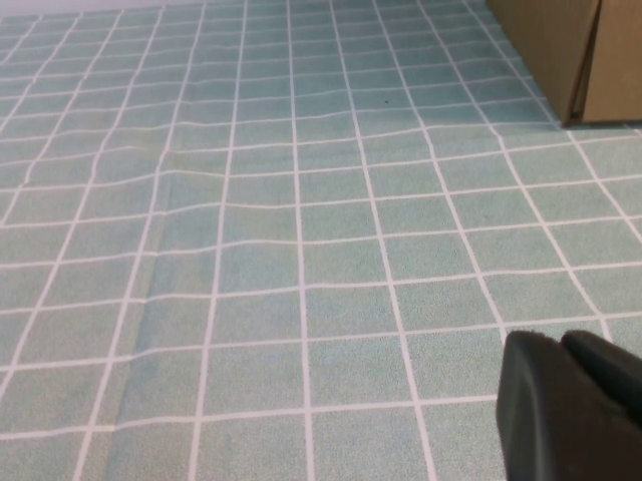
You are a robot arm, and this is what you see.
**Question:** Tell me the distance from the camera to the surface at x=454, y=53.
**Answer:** roughly 59.3 centimeters

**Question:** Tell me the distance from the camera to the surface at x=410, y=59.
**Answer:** roughly 58.9 centimeters

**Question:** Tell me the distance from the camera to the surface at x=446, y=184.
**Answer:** roughly 41.3 centimeters

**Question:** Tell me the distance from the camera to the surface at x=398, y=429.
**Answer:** roughly 26.5 centimeters

